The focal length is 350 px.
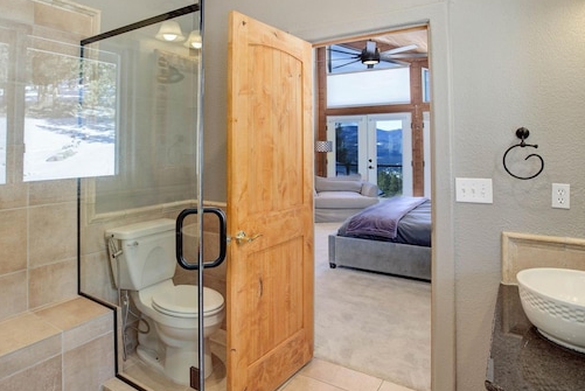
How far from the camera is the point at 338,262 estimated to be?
4259 millimetres

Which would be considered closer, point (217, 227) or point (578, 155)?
point (578, 155)

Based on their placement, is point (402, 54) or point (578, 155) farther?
point (402, 54)

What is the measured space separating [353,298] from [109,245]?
2248mm

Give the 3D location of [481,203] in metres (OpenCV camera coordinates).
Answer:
(0.96, 0.04, 1.84)

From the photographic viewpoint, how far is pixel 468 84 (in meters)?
1.82

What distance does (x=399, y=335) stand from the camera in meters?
2.76

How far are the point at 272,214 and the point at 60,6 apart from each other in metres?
1.73

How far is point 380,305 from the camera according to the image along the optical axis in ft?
10.8

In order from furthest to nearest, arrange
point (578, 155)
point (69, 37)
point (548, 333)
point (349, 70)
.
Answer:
point (349, 70) → point (69, 37) → point (578, 155) → point (548, 333)

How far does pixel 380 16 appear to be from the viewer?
6.49 ft

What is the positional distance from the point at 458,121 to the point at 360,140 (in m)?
6.37

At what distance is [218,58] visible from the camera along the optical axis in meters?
2.47

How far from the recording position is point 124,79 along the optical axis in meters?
2.19

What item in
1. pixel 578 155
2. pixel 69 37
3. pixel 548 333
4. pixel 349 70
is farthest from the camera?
pixel 349 70

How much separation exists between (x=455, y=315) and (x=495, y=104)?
110cm

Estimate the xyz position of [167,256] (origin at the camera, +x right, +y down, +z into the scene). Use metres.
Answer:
(-0.82, 0.39, 2.28)

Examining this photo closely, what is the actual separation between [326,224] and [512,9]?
543 cm

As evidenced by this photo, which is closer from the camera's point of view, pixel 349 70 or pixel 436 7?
pixel 436 7

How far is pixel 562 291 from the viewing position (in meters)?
1.44

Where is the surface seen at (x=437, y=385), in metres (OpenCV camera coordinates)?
(0.78, 1.02, 1.99)

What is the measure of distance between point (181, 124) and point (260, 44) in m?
0.75

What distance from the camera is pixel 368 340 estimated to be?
266cm
